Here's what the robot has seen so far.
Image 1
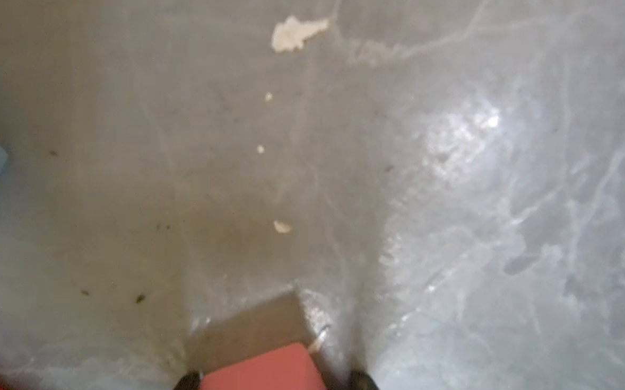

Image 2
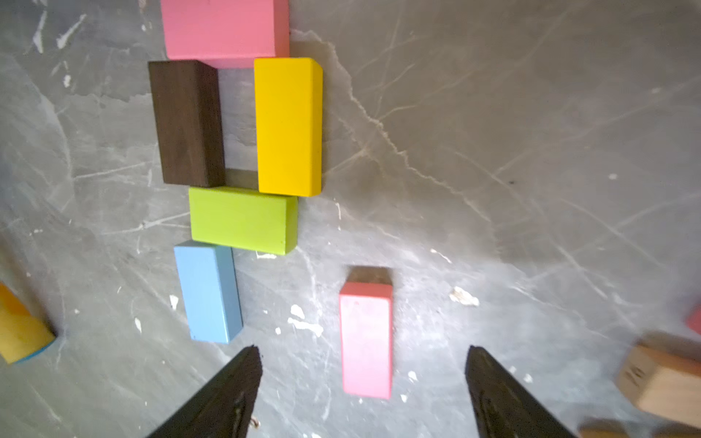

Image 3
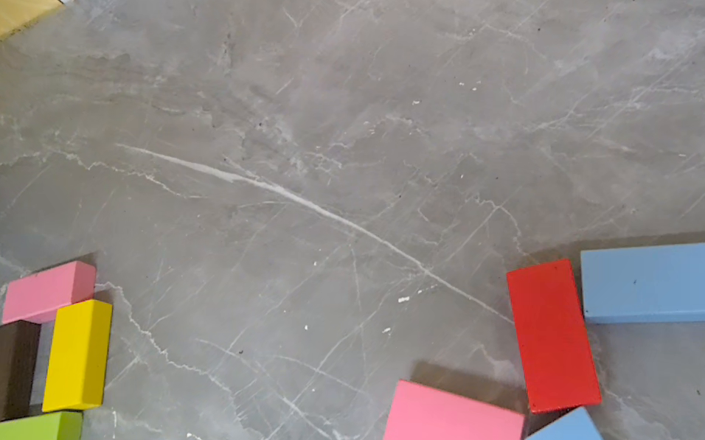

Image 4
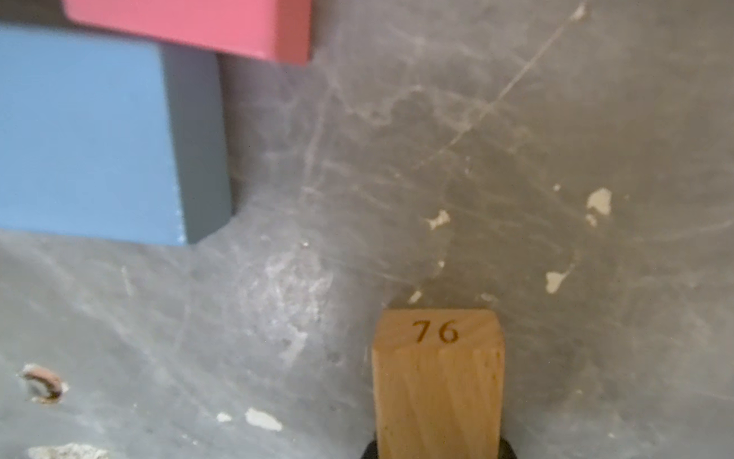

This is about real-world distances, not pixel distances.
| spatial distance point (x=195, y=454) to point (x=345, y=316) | 5.4 cm |
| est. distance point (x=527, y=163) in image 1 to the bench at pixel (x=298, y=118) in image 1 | 4.8 cm |
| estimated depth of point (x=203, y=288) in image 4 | 8.5 cm |
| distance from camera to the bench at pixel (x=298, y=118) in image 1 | 6.9 cm |
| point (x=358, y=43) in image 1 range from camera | 6.6 cm |
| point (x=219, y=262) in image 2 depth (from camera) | 14.8 cm |
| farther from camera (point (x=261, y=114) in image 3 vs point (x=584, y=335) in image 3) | point (x=261, y=114) in image 3 |
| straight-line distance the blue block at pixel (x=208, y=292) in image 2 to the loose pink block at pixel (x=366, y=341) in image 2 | 10.0 cm |
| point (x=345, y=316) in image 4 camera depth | 8.3 cm |
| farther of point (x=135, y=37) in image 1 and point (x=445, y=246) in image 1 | point (x=445, y=246) in image 1 |
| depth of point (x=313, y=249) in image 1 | 8.0 cm |
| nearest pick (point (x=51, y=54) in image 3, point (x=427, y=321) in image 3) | point (x=427, y=321) in image 3 |
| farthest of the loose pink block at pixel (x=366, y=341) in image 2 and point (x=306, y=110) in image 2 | the loose pink block at pixel (x=366, y=341) in image 2 |
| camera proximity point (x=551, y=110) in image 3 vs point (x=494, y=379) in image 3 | point (x=494, y=379) in image 3 |
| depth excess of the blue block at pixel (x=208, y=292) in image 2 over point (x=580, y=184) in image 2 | 3.6 cm |
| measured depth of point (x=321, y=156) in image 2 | 13.2 cm |
